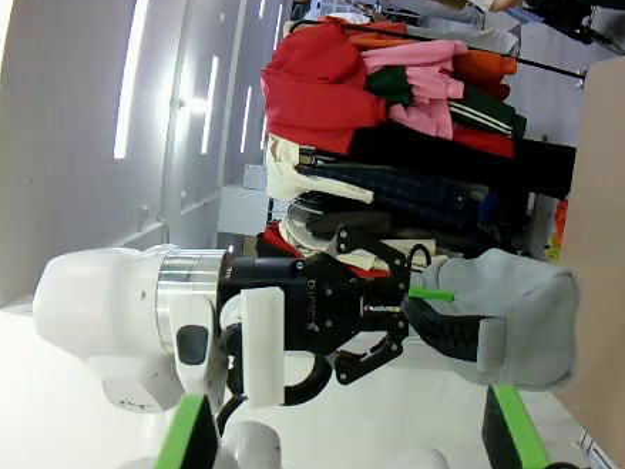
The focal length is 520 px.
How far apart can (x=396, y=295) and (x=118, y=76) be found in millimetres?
2969

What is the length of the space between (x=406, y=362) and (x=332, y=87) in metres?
1.036

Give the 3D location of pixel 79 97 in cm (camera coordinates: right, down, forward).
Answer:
(-122.1, -71.5, 243.9)

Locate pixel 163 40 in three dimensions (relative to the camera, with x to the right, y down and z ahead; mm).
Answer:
(-1125, -1443, 3558)

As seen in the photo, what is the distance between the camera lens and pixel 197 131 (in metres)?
4.867

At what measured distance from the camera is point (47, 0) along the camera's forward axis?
1.906 metres

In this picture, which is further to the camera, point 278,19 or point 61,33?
point 278,19

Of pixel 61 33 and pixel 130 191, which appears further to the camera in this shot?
pixel 130 191

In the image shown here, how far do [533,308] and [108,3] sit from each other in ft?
9.606

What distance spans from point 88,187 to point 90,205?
11.2 cm

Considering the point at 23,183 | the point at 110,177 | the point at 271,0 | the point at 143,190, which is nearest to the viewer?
the point at 23,183

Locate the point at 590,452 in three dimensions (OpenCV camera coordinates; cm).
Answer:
(55.3, 43.5, 86.2)

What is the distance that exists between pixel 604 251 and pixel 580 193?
142mm

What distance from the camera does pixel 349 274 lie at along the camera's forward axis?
394 mm

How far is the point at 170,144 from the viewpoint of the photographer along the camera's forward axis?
4172 mm

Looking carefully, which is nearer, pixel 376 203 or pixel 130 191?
pixel 376 203

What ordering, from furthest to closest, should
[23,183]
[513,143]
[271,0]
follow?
[271,0], [23,183], [513,143]

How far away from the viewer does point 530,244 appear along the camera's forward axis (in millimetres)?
2959

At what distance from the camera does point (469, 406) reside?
1.873 m

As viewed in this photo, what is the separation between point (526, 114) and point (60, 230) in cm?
285.5

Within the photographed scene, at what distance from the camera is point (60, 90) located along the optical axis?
2.217m

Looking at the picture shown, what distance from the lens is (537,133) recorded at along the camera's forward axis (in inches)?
114.74

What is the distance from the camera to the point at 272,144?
76.85 inches
